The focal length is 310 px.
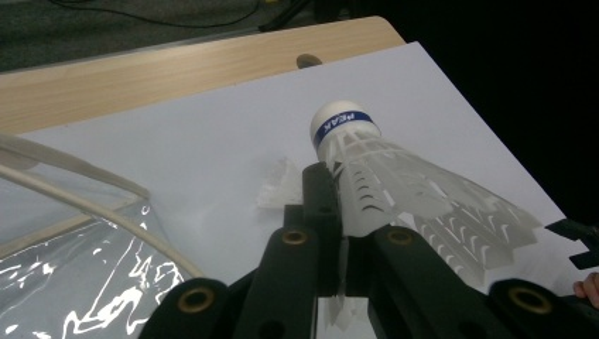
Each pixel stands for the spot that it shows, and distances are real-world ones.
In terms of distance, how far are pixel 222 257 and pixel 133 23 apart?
126.3 centimetres

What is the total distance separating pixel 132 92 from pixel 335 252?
399 millimetres

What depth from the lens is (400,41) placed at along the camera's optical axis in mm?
624

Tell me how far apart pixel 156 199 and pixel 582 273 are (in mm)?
611

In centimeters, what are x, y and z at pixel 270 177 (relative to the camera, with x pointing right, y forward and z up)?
(-3.6, 37.6, -0.9)

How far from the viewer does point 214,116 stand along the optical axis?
1.280ft

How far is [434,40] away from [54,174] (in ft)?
3.405

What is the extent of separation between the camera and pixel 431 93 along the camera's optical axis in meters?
0.545

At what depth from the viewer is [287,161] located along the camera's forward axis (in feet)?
1.090

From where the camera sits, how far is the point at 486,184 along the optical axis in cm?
48.7

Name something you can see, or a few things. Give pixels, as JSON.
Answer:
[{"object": "held shuttlecock", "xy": [396, 185]}]

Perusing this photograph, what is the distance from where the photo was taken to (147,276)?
0.951 feet

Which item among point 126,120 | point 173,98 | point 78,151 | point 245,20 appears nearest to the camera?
point 78,151

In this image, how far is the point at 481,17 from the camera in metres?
0.807

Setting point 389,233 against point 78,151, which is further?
point 78,151

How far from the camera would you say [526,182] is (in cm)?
51.5

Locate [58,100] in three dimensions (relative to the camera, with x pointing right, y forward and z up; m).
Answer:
(-0.282, 0.356, 0.081)

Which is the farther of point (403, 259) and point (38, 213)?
point (38, 213)
